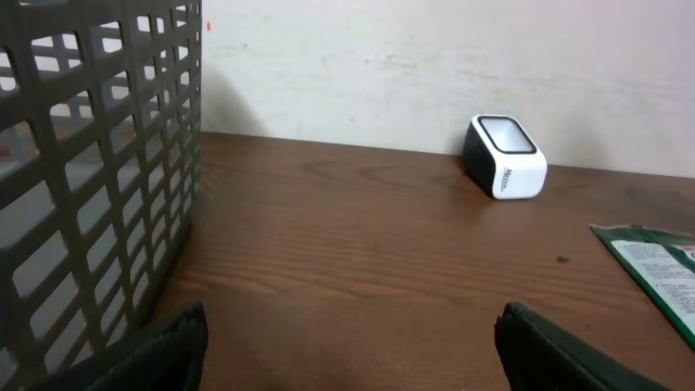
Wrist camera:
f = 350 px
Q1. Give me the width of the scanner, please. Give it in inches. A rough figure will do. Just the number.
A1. 5

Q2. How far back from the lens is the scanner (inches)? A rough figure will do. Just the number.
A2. 19

